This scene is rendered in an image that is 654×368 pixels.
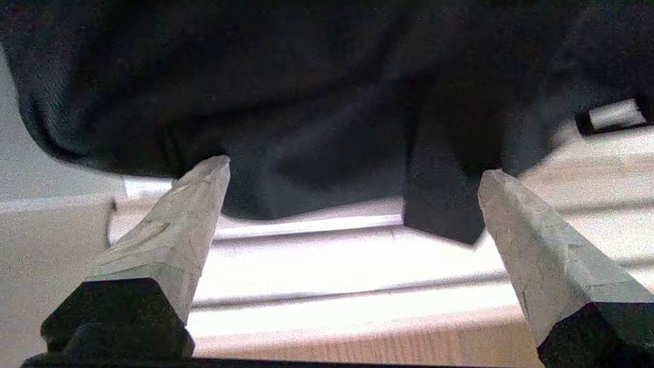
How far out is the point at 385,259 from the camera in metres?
0.217

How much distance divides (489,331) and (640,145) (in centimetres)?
17.7

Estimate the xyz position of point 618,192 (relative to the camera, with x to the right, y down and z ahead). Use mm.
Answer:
(193, 5, 227)

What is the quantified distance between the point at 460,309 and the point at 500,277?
0.033 metres

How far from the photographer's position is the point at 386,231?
217mm

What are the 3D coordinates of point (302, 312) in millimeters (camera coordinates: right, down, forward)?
(-15, 80, 215)

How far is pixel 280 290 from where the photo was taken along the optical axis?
214 millimetres

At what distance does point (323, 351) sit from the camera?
27.8 cm

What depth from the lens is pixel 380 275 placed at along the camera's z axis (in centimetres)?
21.7

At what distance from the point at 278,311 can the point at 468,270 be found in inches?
4.86

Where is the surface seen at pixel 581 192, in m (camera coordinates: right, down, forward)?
(0.168, 0.006, 0.226)

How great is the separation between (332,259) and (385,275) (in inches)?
1.39

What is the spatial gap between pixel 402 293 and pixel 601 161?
0.521 feet

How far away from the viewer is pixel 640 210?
0.744 feet

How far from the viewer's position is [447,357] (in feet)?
0.936

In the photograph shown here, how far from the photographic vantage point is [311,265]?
215 mm

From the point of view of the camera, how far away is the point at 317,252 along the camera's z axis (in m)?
0.215
